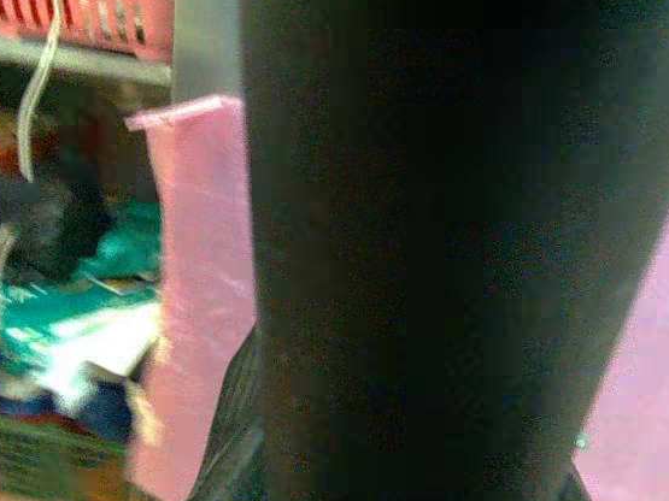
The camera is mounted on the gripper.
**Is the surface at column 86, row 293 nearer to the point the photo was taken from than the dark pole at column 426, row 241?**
nope

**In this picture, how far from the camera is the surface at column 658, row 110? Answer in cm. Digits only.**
4.2

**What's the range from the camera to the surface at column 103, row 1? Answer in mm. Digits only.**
479

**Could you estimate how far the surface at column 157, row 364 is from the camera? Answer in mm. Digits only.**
338

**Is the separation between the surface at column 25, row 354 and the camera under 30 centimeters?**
nope

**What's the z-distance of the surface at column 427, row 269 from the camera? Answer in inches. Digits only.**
1.8

